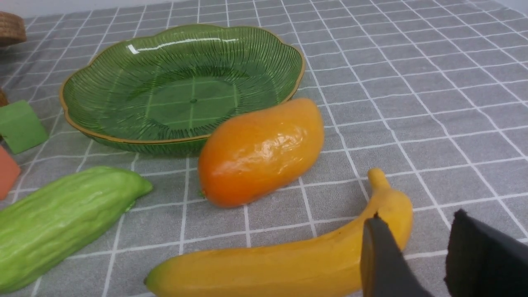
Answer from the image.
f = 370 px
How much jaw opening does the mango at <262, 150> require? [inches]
About 2.5in
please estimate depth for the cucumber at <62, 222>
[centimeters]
About 24.5cm
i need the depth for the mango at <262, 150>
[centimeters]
About 26.8cm
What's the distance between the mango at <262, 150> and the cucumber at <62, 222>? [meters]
About 0.140m
